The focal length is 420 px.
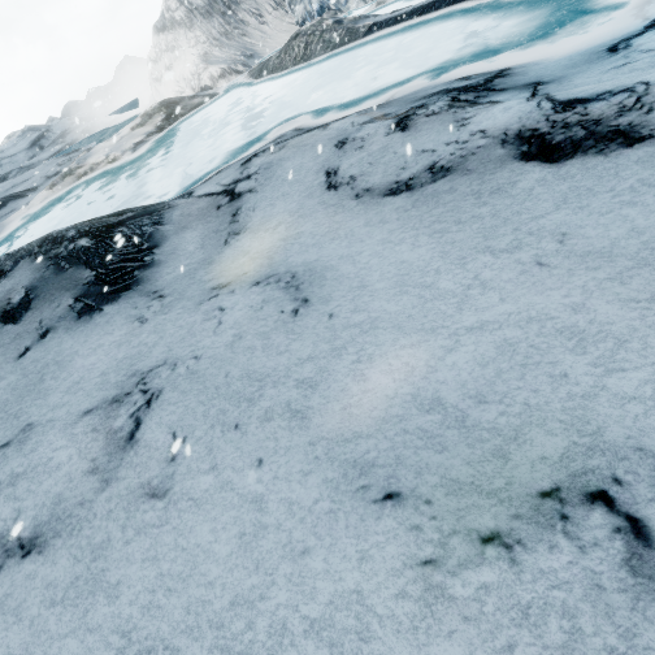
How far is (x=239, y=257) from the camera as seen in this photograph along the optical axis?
15.3 ft

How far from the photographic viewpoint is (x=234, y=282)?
4190 millimetres

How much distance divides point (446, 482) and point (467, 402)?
483mm

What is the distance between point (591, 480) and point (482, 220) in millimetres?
2176

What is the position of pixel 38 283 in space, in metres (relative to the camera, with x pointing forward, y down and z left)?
(5.49, -0.61, 3.98)

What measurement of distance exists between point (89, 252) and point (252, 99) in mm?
11086

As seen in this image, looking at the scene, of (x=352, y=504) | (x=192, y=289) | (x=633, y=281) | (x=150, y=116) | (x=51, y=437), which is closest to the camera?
(x=352, y=504)

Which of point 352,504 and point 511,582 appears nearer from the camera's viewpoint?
point 511,582

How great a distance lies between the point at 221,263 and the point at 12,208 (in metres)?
15.6

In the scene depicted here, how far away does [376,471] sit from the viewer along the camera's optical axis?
218cm

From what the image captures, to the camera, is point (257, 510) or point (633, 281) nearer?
point (257, 510)

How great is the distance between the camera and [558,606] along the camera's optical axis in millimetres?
1547

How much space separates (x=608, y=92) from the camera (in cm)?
365

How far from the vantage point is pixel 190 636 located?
1927mm

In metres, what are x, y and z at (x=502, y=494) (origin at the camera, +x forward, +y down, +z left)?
(1.89, 0.72, -0.76)

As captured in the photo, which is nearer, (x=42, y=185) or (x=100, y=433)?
(x=100, y=433)

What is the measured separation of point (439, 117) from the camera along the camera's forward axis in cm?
470

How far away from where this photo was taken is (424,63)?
9.00 meters

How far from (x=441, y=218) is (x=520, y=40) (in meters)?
6.14

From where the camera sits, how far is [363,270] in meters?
3.56

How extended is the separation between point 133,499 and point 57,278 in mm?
4170

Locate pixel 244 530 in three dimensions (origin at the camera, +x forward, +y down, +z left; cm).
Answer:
(220, 105, 44)

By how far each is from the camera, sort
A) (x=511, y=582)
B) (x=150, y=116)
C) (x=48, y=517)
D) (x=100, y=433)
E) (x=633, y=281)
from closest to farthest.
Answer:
1. (x=511, y=582)
2. (x=633, y=281)
3. (x=48, y=517)
4. (x=100, y=433)
5. (x=150, y=116)
